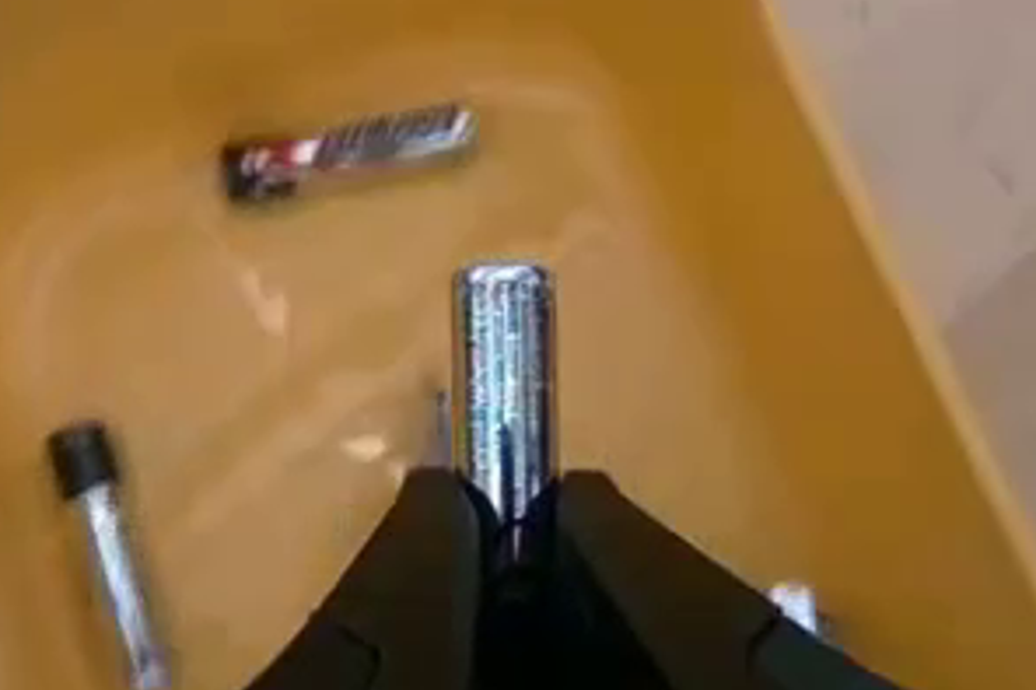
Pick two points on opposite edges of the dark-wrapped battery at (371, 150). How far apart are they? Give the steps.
Actual size ≈ 4.4 cm
Opposite edges: (221, 178), (476, 131)
Apparent size = sqrt((476 - 221)^2 + (178 - 131)^2) = 259 px
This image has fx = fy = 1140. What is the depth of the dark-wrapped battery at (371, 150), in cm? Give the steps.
Distance from the camera = focal length * actual size / apparent size = 1140 * 4.4 / 259 = 19.4 cm
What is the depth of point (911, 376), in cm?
14.4
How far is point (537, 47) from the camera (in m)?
0.197
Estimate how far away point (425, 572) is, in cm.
8.2
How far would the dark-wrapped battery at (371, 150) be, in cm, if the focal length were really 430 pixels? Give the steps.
Distance from the camera = focal length * actual size / apparent size = 430 * 4.4 / 259 = 7.3 cm
